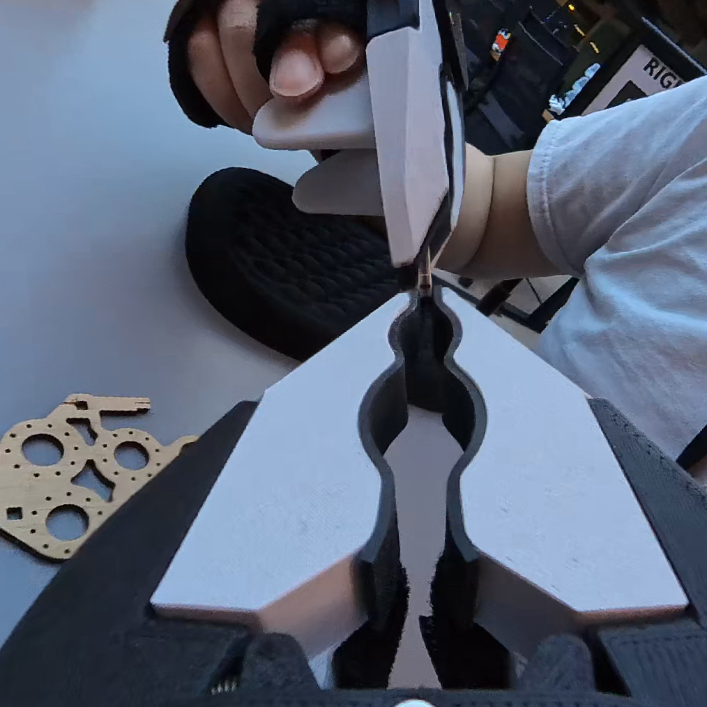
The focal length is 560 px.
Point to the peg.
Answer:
(425, 279)

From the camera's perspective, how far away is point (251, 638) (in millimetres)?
66

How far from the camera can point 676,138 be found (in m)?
0.336

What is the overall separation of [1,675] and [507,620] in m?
0.056

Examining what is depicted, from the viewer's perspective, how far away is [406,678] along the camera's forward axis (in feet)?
0.627

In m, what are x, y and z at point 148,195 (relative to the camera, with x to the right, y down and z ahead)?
(-0.092, -0.075, 0.277)

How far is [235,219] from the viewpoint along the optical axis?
0.276 m

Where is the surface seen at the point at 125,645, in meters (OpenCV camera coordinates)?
(-0.024, 0.032, 0.066)

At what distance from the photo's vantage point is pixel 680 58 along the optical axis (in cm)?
73.6

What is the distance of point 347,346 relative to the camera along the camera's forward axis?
111 mm

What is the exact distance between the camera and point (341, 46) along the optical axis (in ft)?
0.550

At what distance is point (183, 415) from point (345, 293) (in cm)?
11.7

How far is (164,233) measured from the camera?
0.267 m

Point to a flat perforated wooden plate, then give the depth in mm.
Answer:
(74, 474), 169 mm
